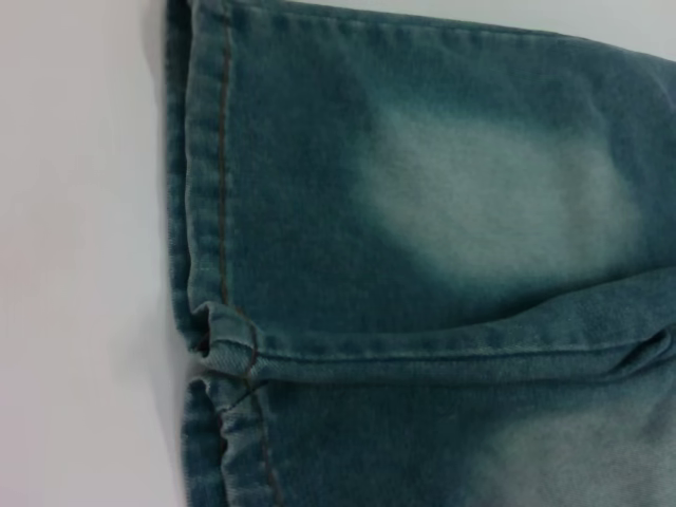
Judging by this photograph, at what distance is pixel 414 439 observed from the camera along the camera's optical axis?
24.6cm

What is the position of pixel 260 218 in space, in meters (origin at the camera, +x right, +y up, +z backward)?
(-0.028, 0.016, -0.258)

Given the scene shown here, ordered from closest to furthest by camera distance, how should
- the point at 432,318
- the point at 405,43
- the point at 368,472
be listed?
the point at 368,472
the point at 432,318
the point at 405,43

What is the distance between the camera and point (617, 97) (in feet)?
1.227

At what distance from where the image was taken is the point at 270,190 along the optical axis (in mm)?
266

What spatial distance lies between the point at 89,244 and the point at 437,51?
0.207 metres

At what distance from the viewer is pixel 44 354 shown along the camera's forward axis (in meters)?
0.208

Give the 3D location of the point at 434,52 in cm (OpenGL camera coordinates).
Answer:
(5.4, 10.7, -33.8)

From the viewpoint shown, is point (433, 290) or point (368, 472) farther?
point (433, 290)

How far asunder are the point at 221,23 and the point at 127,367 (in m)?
0.154

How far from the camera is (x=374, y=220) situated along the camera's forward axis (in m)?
0.283

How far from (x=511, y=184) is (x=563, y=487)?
14.5cm

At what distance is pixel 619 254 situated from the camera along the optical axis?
0.336 m

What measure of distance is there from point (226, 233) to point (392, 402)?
9.1cm

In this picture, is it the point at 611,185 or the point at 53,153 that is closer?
the point at 53,153

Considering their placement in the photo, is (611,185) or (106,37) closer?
(106,37)

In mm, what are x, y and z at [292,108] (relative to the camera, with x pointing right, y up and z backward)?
(-17, 66, -286)

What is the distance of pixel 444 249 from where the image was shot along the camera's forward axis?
0.293 m

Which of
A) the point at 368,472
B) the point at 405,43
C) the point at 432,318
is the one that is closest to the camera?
the point at 368,472

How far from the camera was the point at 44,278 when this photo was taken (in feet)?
0.713

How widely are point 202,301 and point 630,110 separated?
27.9cm

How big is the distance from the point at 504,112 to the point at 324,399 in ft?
0.637

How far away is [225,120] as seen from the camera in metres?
0.269
